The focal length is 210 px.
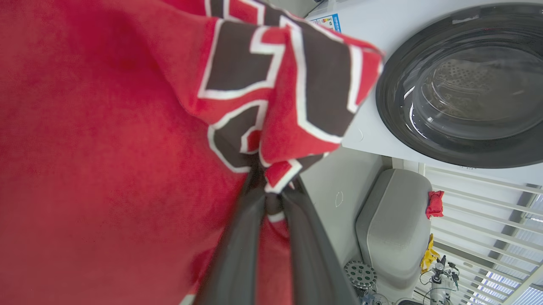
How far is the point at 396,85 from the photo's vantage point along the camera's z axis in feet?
1.844

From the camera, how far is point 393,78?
1.831 feet

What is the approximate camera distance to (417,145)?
0.682 meters

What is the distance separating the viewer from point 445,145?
626mm

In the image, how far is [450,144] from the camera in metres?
0.613

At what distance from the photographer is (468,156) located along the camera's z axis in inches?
23.46

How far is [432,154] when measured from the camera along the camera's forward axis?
2.229 ft
